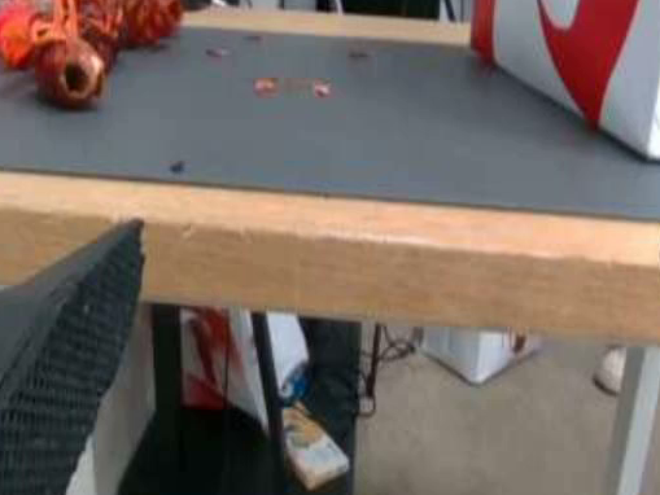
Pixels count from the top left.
Input: What depth would a depth sensor at the camera report for point (x=637, y=70)?
Output: 0.280 m
Input: Depth comparison between point (x=88, y=153) and the white table leg seen at (x=624, y=471): which is farther?
Output: the white table leg seen at (x=624, y=471)
Input: Report the depth value at point (x=186, y=115).
Output: 0.313 m
Input: Report the depth value at point (x=578, y=160).
Output: 0.278 m
Input: Depth-wise, which is further back, point (x=227, y=481) or point (x=645, y=114)?
Output: point (x=227, y=481)
